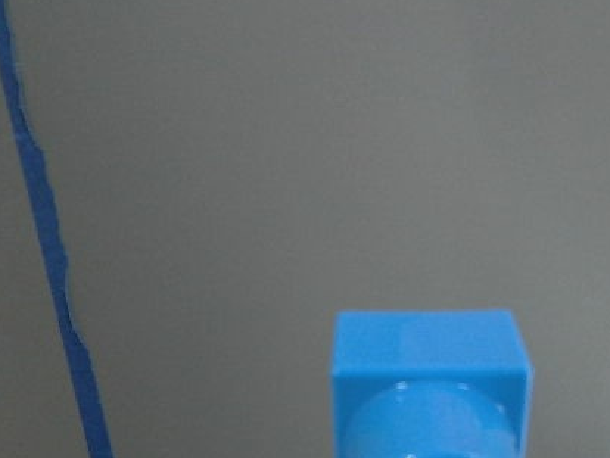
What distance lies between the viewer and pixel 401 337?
0.436 feet

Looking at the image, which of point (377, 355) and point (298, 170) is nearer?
point (377, 355)

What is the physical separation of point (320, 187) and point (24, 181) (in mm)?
136

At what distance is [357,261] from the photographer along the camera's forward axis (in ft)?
1.184

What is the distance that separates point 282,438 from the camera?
0.351m

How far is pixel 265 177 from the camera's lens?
345mm

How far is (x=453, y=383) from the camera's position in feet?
0.403

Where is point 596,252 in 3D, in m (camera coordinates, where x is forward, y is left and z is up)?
(0.406, -0.178, -0.014)

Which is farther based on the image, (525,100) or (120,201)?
(525,100)

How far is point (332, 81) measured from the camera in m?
0.354

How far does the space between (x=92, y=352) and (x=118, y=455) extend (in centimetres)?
5.1

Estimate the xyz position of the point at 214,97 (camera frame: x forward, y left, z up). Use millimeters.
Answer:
(337, 42, 62)

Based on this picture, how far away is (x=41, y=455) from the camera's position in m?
0.318

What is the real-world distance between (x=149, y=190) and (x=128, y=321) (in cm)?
6.2

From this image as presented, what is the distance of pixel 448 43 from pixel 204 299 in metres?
0.188

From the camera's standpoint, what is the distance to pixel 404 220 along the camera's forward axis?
36.8 centimetres

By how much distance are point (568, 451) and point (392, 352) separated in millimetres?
333

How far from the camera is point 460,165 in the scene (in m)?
0.377

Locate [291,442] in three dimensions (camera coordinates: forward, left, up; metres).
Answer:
(0.353, 0.007, -0.111)

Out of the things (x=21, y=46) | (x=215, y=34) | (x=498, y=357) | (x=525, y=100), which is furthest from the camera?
(x=525, y=100)

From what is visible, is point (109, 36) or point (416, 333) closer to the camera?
point (416, 333)

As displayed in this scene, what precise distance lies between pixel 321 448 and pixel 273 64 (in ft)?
0.652

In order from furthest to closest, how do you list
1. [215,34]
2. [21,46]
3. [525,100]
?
[525,100]
[215,34]
[21,46]
